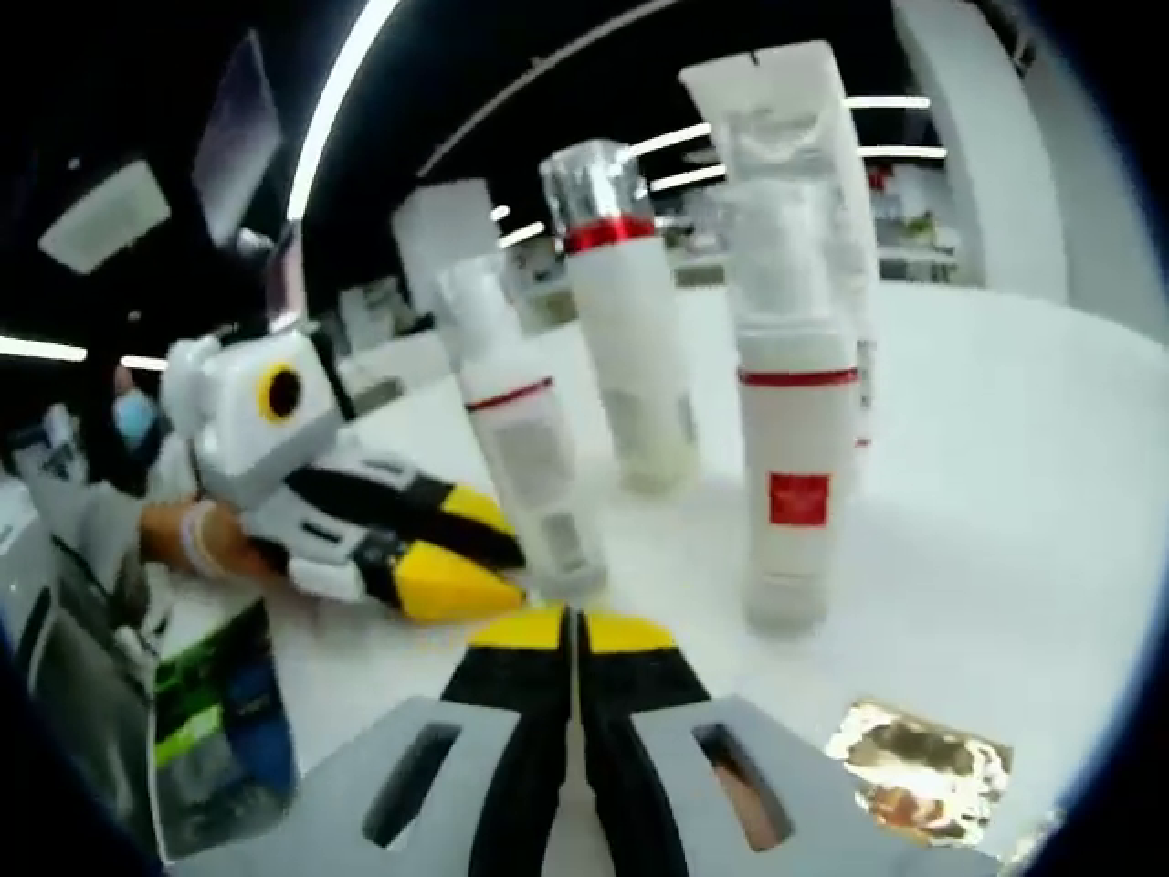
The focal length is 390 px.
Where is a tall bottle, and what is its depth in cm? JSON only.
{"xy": [623, 331], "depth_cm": 16.0}
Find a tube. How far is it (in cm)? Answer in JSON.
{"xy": [775, 167], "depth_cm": 9.3}
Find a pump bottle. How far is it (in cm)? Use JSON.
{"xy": [521, 459], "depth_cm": 12.1}
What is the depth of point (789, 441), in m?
0.07
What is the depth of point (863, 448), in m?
0.12
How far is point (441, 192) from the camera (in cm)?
371.0
